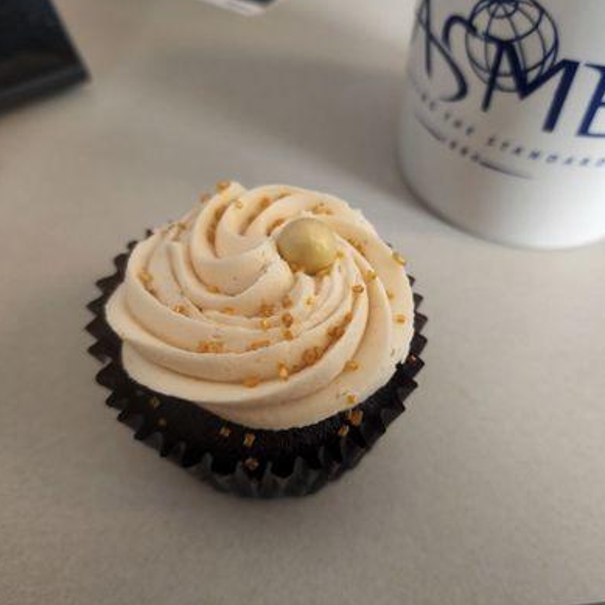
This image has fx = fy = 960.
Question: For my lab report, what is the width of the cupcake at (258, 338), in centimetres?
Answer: Around 6.8 cm

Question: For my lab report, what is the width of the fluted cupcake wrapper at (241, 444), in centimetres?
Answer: Around 5.9 cm

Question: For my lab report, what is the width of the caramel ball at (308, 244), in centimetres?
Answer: Around 1.2 cm

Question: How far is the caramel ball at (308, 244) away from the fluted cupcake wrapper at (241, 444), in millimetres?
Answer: Around 43 mm

